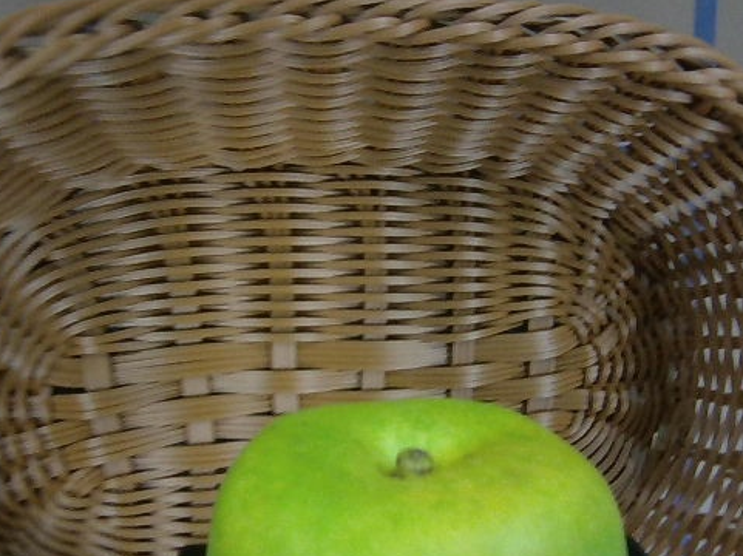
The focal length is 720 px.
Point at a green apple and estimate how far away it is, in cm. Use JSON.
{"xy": [414, 536], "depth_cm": 12.5}
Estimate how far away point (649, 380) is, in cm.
27.7
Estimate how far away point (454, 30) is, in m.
0.187
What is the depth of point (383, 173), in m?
0.244
